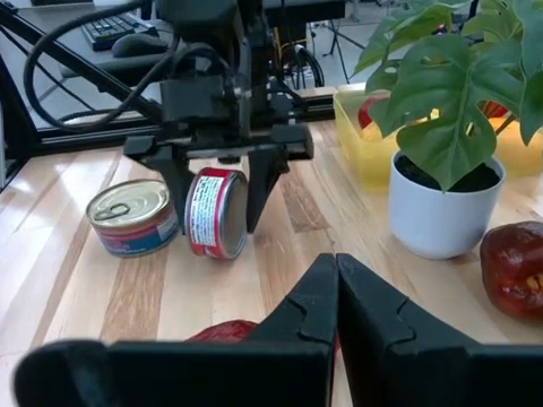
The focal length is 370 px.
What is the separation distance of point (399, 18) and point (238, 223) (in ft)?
0.712

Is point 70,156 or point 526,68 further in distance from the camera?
point 70,156

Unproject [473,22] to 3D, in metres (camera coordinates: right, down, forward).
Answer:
(0.152, -0.136, 0.264)

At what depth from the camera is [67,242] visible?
410 mm

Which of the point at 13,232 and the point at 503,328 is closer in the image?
the point at 503,328

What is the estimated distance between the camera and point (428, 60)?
218 millimetres

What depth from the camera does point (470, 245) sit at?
31.5 cm

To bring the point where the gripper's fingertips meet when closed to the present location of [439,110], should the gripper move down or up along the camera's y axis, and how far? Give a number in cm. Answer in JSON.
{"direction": "up", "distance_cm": 7.6}

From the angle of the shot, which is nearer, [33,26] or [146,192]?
[146,192]

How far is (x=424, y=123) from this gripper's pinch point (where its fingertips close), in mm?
149

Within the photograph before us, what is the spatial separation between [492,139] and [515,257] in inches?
4.13

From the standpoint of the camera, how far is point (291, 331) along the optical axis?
62 mm

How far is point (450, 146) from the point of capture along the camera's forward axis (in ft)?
0.702

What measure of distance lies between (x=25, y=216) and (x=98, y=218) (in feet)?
0.508

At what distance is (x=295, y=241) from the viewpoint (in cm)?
37.7

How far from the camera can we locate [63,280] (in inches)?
14.19

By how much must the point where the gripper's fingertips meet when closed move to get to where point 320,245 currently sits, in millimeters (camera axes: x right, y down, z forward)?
(31, 24, 261)

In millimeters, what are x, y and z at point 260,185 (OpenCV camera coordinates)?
(-9, -16, 340)

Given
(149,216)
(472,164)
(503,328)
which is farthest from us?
(149,216)

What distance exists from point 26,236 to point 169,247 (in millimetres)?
169

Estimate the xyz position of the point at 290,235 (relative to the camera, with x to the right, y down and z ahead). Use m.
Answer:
(0.020, 0.034, 0.385)

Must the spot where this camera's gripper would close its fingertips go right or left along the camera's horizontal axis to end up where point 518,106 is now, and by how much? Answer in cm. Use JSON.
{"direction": "right", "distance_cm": 11.8}

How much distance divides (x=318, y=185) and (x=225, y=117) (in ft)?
0.606

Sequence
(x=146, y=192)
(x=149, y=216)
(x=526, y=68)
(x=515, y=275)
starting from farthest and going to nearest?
(x=146, y=192) → (x=149, y=216) → (x=515, y=275) → (x=526, y=68)

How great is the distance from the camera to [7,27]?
0.505m

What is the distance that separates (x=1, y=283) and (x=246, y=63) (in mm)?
311

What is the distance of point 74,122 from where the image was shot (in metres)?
0.667
